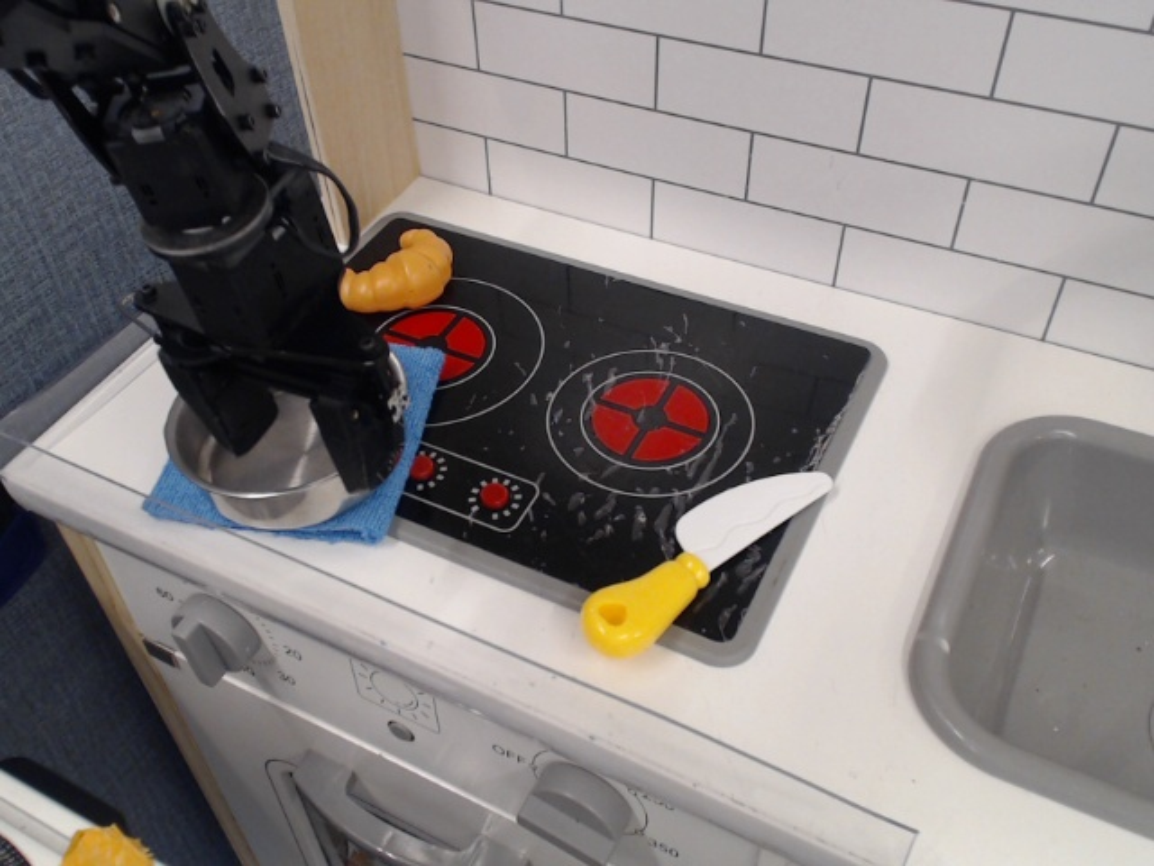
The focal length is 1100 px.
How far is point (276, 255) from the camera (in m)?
0.348
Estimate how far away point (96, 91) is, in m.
0.315
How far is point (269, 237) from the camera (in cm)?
34.3
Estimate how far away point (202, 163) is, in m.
0.310
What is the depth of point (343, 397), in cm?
35.7
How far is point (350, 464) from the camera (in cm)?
37.9
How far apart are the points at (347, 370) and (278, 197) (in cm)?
5.9
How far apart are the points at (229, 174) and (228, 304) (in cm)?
4.3
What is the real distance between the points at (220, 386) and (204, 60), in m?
0.139
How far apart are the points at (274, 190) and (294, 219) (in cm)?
1.3
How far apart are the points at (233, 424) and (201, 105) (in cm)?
13.6
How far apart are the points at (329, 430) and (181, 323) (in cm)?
6.3
